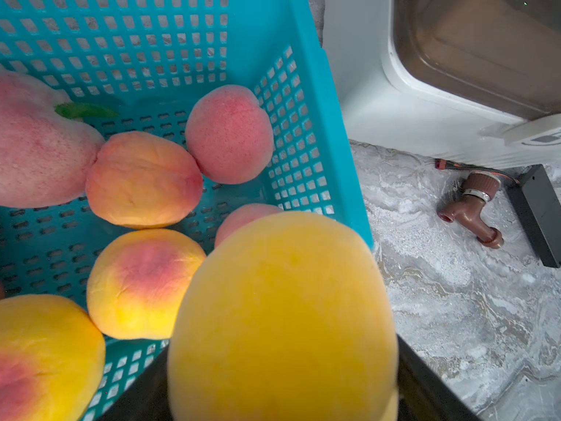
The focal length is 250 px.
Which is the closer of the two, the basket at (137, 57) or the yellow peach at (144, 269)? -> the yellow peach
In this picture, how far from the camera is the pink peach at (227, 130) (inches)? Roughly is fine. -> approx. 7 inches
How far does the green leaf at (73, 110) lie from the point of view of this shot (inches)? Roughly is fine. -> approx. 7 inches
